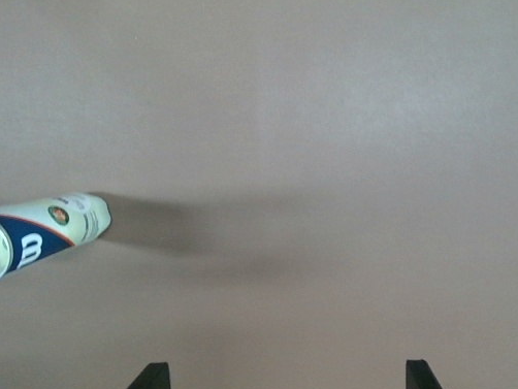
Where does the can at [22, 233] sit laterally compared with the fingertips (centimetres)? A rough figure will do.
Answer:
left by 30
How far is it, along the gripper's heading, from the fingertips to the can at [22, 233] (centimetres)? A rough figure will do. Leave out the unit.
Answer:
27
